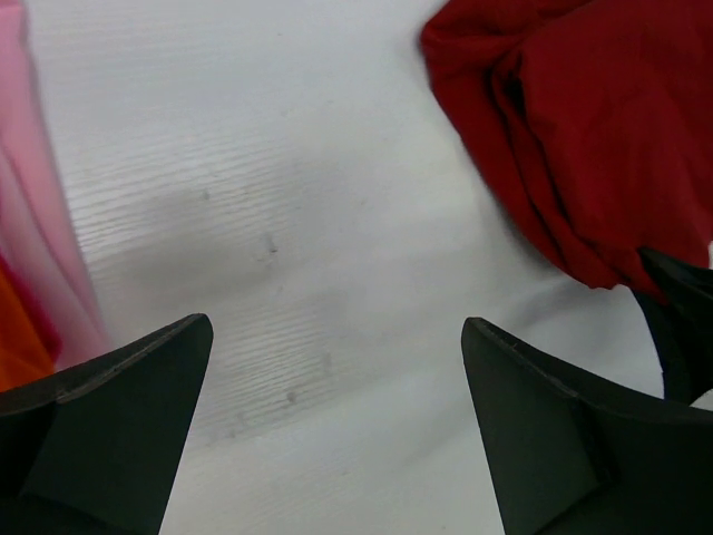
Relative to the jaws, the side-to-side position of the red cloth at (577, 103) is 14 cm right.
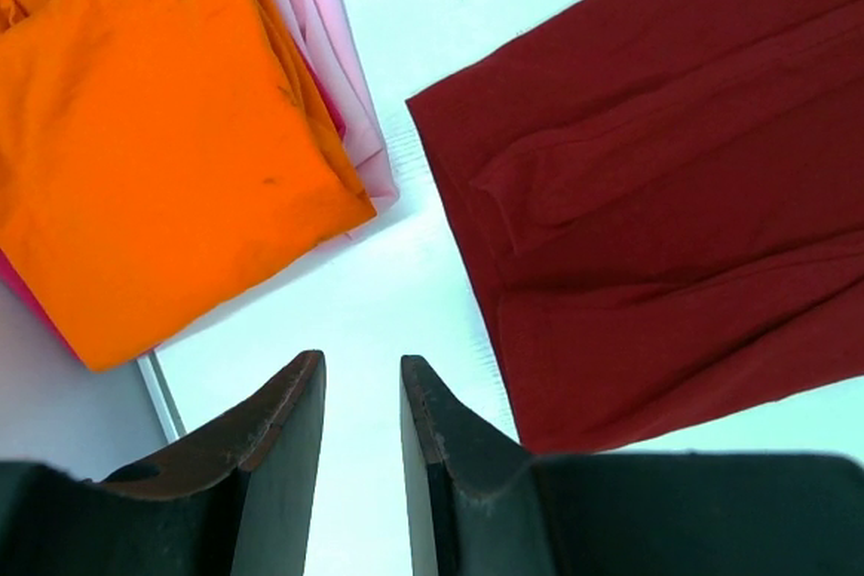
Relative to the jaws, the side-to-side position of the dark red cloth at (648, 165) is 14 cm right.
